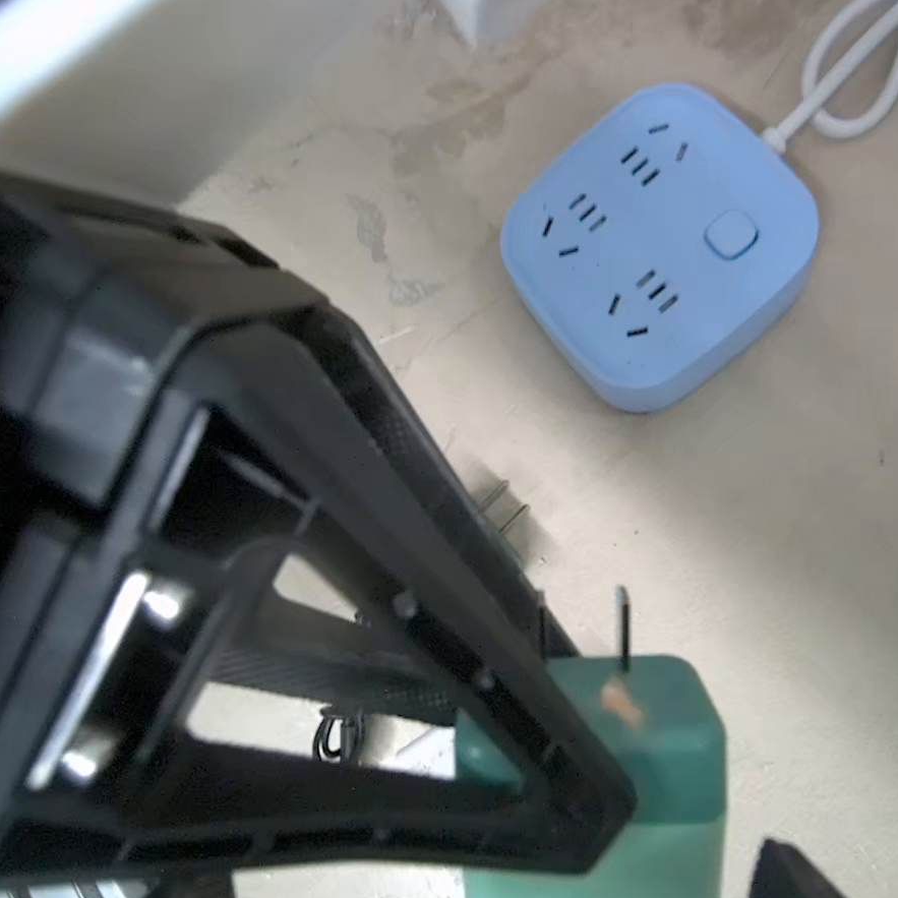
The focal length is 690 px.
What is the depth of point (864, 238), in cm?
26.1
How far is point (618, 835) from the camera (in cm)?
10.0
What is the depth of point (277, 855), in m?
0.090
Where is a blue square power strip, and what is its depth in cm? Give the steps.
Position in the image: (661, 237)
Edges: (552, 337), (771, 150)
Size in the image = √((771 − 552)² + (337 − 150)²) = 288 px
True size ≈ 10.0 cm
Depth = focal length × true size ÷ size in the image = 690 × 10.0 ÷ 288 = 24.0 cm
